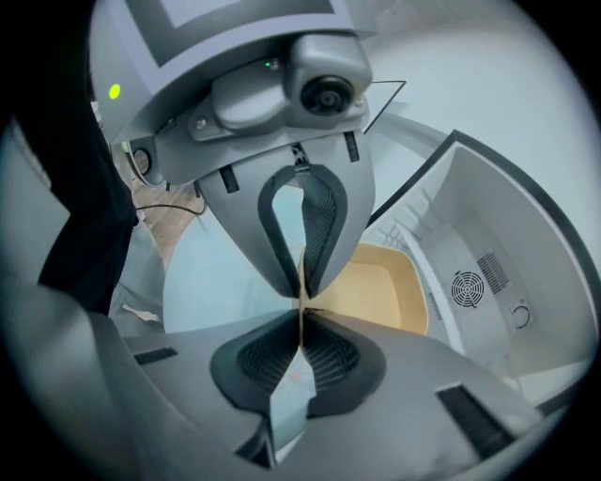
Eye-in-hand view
So how far away from us is the point at (409, 324) in this picture in centimeters? Answer in JSON.
Answer: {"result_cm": 15.2}
Need depth of the point at (320, 143) from the camera. I need it in centimeters. Answer in JSON.
Answer: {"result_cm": 7.6}
I'd like the distance from the camera to the container near (380, 287). I need it in centimeters. Answer in JSON.
Answer: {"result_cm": 18.8}
Please report the distance between the lens and the point at (344, 156). I need it in centimeters. Answer in JSON.
Answer: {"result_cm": 8.2}
What's the spatial distance between the container near (380, 287) and the point at (332, 204) in centimeters? Answer in JSON.
Answer: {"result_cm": 16.3}
What is the distance between the camera and the point at (224, 260) in centimeters? Answer in JSON.
Answer: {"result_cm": 33.5}
Checking: how far is the point at (332, 204) from my camera right now in centimeters? Answer in JSON.
Answer: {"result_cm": 9.8}
